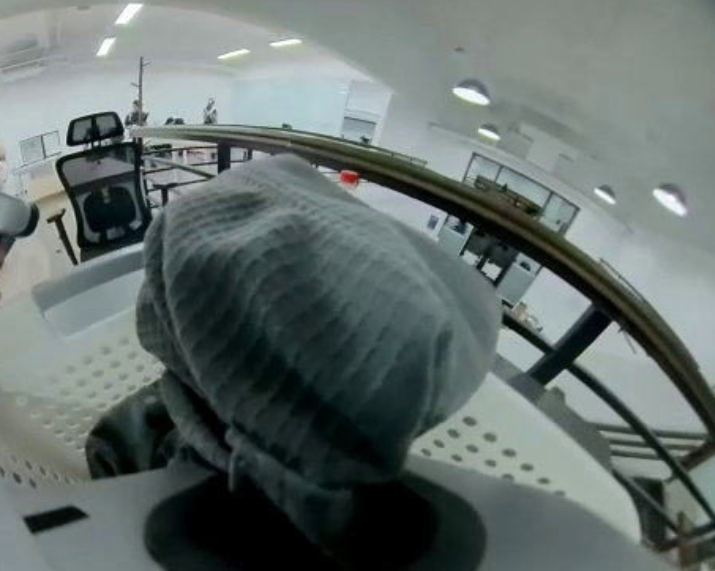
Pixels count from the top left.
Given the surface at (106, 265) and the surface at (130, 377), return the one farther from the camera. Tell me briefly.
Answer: The farther one is the surface at (130, 377).
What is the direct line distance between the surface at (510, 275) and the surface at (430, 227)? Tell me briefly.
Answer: About 8.8 ft.
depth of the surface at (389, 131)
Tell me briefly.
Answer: Maybe 15.8 ft.
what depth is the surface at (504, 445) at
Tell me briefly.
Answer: Depth: 0.4 ft.
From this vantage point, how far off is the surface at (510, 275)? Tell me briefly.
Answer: I'd say 21.1 ft.
